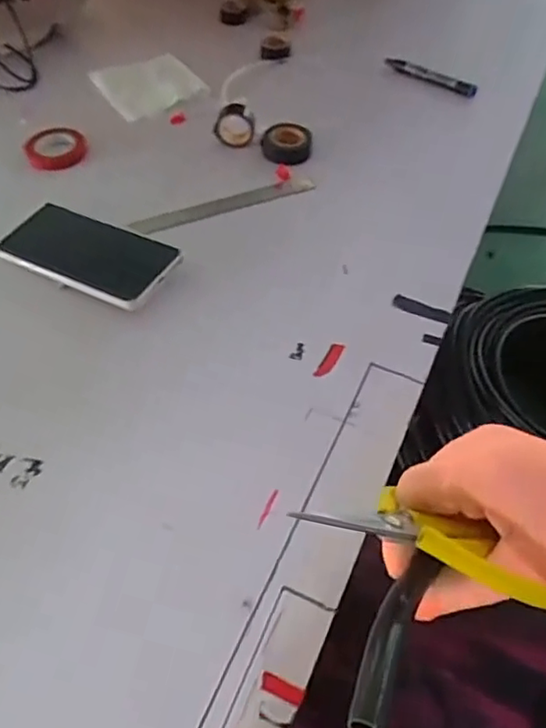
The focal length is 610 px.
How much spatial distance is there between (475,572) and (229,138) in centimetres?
54.0

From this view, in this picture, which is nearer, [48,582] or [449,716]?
[449,716]

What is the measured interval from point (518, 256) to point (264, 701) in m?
1.432

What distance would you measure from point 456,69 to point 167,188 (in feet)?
3.250

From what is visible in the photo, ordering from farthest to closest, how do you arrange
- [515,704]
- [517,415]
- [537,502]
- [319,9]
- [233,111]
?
[517,415], [319,9], [233,111], [515,704], [537,502]

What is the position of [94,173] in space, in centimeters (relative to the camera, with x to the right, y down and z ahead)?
(-20.1, -21.3, 68.3)

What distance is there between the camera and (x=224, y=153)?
67.1 centimetres

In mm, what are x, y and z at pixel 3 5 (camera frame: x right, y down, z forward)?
(-321, -428, 725)

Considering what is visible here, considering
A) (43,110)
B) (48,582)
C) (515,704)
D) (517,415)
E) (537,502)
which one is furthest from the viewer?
(517,415)

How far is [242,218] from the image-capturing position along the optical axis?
61.2 cm

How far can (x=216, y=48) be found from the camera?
0.953 metres

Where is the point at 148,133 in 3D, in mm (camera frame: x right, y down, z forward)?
(-138, -256, 678)

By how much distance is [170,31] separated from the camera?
3.349 feet

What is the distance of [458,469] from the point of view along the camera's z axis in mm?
291

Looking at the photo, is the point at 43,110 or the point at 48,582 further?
the point at 43,110

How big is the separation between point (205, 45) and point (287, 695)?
3.135 ft

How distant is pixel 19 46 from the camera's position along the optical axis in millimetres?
762

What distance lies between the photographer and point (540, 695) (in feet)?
1.327

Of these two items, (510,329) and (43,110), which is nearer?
(43,110)

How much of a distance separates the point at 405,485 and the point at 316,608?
12.0 cm

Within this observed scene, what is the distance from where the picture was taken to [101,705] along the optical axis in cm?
49.7

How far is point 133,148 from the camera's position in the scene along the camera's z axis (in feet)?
2.225

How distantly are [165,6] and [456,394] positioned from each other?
82.9cm
